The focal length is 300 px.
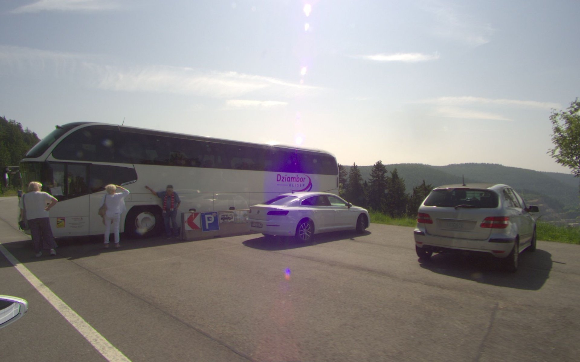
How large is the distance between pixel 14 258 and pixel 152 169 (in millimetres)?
3898

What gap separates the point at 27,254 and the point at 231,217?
17.1 feet

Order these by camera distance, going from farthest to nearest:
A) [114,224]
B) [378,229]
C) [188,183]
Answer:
1. [378,229]
2. [188,183]
3. [114,224]

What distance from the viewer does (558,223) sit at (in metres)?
9.66

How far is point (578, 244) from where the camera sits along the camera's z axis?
853 cm

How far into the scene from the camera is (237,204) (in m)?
11.6

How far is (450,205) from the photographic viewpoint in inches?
243

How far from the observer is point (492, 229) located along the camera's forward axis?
17.2 ft

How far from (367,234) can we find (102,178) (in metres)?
8.43

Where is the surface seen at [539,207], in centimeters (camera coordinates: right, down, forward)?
(580, 47, 691)

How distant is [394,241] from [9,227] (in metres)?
14.3

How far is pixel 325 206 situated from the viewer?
9.23 metres

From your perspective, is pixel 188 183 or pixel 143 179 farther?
pixel 188 183

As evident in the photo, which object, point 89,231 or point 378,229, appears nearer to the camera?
point 89,231

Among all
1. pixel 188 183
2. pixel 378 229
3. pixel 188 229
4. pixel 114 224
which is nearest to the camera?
pixel 114 224

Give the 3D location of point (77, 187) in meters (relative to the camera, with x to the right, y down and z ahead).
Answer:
(-6.69, 0.04, 9.31)

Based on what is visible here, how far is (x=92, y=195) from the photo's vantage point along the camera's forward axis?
8.25 meters

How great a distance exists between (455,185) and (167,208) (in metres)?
8.06

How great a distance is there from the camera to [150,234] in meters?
9.37

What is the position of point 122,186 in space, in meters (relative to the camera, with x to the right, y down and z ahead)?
(-4.96, 0.01, 8.77)

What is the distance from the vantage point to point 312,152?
48.2 ft

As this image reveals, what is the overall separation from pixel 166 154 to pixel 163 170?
8.87ft

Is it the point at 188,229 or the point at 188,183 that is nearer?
the point at 188,229
